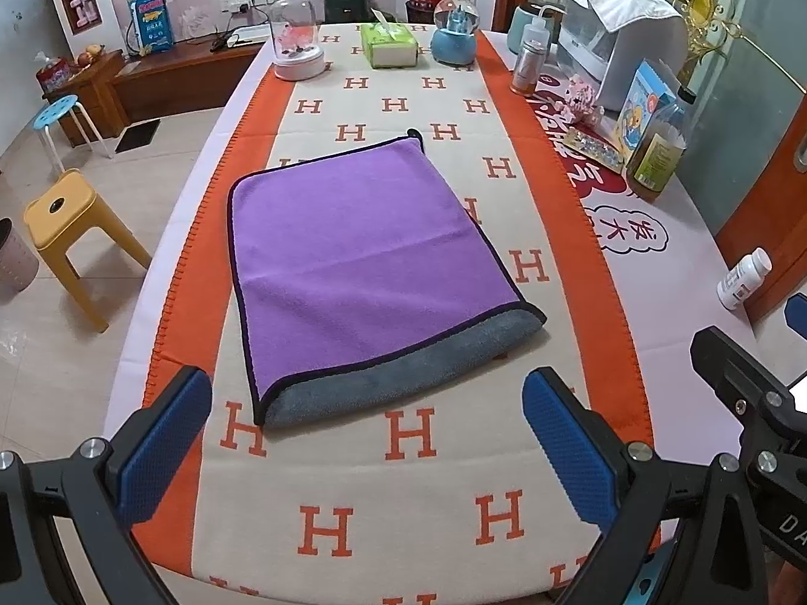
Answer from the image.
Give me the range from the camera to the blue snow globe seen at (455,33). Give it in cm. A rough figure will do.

Depth: 66 cm.

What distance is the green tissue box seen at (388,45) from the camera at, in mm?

653 mm from the camera.

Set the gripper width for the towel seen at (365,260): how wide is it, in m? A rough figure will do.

Approximately 0.29 m.

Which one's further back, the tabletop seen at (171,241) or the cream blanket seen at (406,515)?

The tabletop is farther.

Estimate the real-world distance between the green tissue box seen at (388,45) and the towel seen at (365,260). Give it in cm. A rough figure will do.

roughly 50 cm

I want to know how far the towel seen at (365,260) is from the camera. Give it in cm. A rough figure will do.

The depth is 41 cm.

